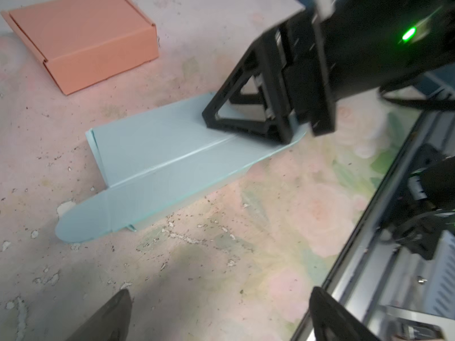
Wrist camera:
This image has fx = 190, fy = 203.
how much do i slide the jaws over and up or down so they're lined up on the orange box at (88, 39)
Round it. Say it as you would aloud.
Left sixteen centimetres and up thirteen centimetres

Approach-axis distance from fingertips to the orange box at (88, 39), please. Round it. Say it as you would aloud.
Twenty-four centimetres

